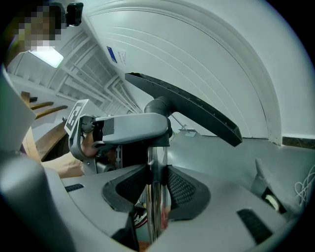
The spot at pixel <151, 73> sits 67.6 centimeters from the camera.
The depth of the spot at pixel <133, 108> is 406.3 centimeters.
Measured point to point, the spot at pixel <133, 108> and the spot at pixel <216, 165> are 424.8 centimeters apart.
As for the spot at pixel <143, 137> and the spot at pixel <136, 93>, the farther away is the spot at pixel <136, 93>.
